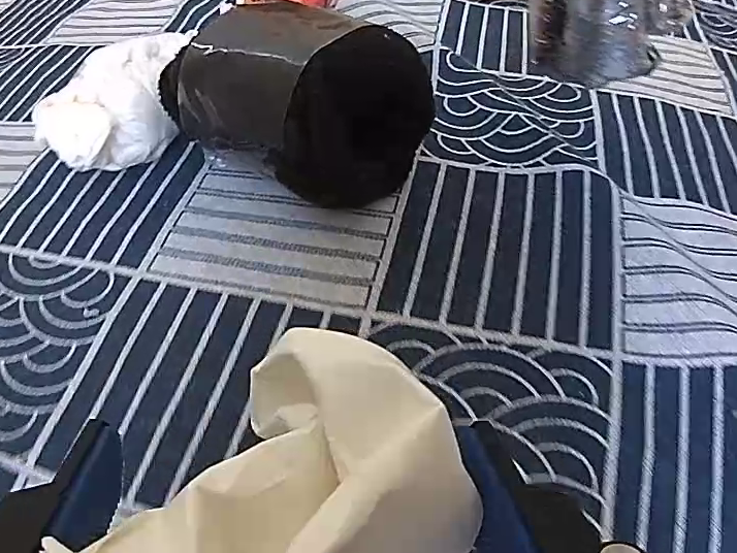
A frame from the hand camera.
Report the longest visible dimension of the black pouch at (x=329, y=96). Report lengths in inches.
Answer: 3.2 in
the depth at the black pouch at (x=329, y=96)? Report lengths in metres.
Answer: 0.178 m
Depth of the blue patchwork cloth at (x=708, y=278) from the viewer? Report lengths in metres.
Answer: 0.177 m
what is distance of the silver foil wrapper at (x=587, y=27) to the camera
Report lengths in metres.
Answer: 0.154 m
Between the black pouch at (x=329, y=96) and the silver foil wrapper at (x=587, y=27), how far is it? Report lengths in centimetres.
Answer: 7.8 cm
